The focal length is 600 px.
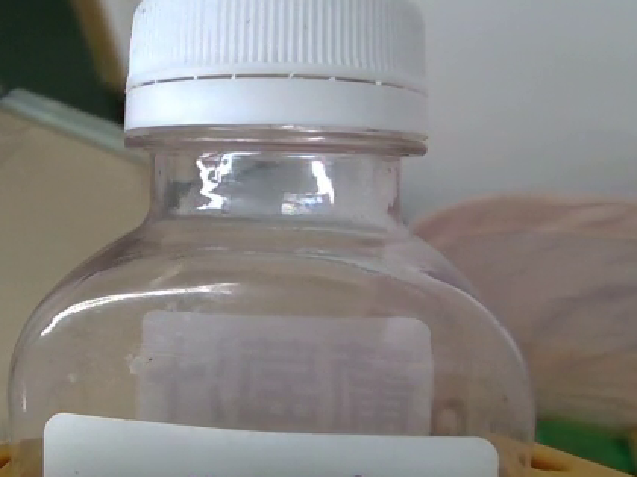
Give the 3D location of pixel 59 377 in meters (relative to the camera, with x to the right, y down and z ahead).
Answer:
(-0.029, 0.016, 0.064)

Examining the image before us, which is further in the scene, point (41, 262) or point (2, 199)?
point (2, 199)

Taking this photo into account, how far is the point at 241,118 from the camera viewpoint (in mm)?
67

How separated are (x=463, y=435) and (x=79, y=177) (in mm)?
741

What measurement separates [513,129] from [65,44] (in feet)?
7.616

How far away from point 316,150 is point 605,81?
49.1 cm

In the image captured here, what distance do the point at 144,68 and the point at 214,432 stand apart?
0.044 metres

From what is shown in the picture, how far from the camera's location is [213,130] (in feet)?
0.224

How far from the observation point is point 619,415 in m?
0.373

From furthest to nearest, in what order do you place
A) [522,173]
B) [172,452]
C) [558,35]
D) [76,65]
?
[76,65] > [522,173] > [558,35] > [172,452]

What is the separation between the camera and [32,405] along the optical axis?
0.065m

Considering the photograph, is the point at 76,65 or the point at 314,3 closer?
the point at 314,3

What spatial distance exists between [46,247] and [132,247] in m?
0.652

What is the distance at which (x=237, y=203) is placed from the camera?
71 millimetres

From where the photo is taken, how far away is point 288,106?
0.222 ft

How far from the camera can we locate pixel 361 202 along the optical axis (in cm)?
7.3

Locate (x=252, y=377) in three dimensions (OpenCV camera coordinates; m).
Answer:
(-0.007, 0.014, 0.060)

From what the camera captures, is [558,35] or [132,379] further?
[558,35]

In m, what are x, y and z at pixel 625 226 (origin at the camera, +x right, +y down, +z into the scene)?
(0.132, -0.005, 0.272)

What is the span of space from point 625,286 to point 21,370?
28.9 cm

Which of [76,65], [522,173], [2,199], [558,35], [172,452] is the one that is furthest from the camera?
[76,65]

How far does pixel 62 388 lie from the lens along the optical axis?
0.063 m

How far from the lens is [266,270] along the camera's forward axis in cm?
6.4
